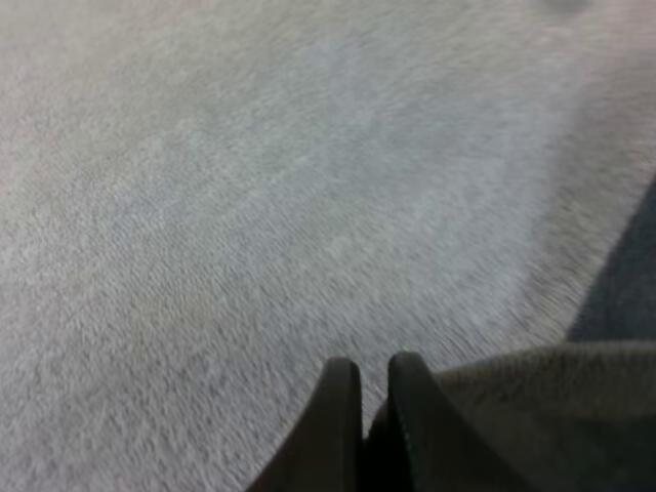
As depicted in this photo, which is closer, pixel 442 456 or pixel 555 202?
pixel 442 456

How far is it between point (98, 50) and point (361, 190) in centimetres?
10.2

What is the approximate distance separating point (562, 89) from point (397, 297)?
8.9 cm

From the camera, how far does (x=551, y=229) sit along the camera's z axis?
0.186 m

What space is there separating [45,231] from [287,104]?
0.084 meters

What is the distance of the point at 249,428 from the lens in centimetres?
16.7

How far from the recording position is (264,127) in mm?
200

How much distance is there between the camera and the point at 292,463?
70mm

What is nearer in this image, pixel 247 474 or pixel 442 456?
pixel 442 456

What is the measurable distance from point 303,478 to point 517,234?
0.134 m

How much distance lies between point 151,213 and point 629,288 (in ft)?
0.460

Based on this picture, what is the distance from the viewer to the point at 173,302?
181mm

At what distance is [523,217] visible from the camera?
0.615ft

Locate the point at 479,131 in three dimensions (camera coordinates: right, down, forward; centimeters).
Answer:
(4.4, -4.0, 19.8)

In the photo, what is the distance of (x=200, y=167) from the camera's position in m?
0.196

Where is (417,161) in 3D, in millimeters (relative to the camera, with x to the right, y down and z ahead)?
(24, -30, 195)

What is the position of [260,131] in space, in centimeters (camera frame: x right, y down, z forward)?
(-2.6, -4.0, 20.0)

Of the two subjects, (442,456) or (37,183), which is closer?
(442,456)

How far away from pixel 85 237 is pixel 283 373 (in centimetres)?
7.3

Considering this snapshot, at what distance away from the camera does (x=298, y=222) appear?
0.618ft

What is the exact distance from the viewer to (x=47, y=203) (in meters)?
0.193
